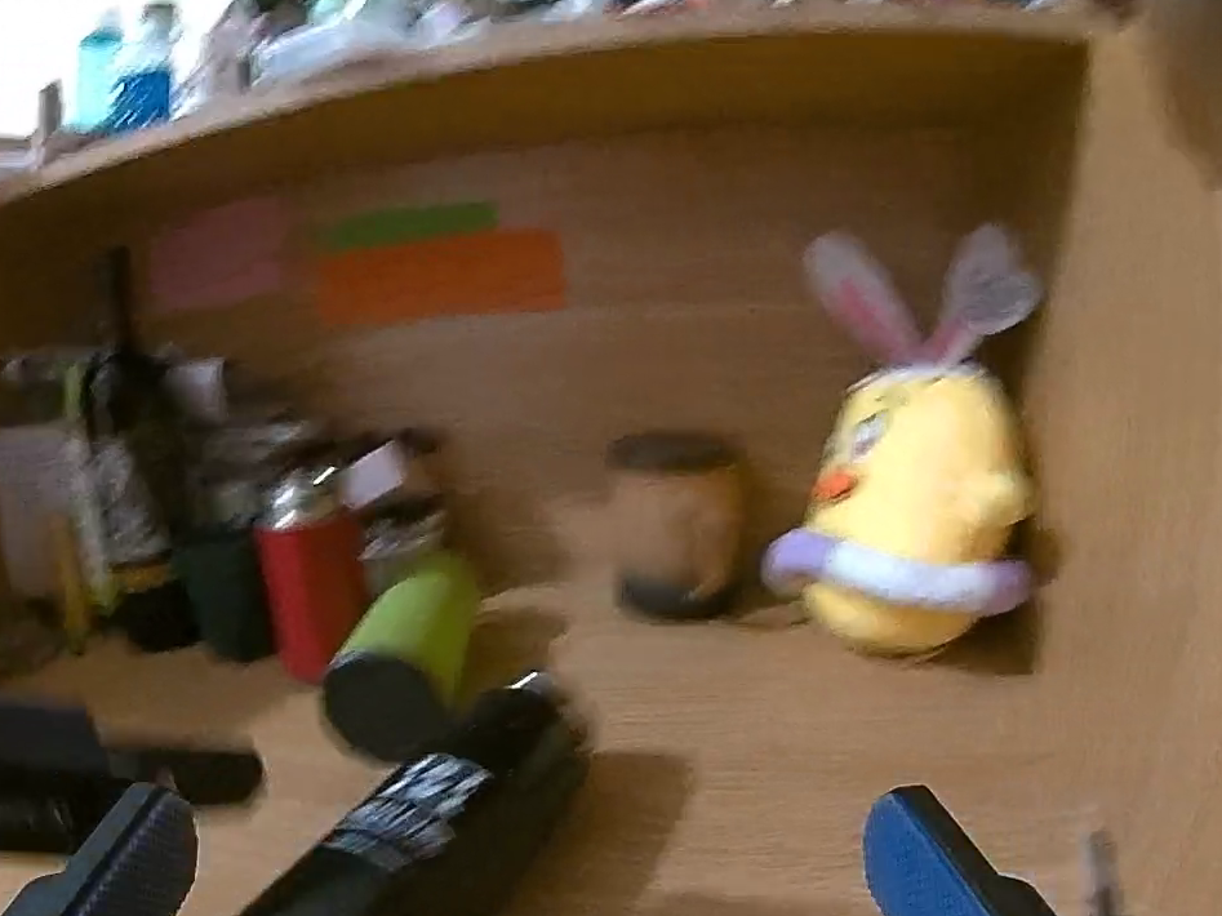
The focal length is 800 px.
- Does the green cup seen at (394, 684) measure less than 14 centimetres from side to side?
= Yes
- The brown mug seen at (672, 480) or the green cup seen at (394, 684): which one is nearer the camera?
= green cup
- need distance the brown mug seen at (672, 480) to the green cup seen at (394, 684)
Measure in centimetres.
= 22.6
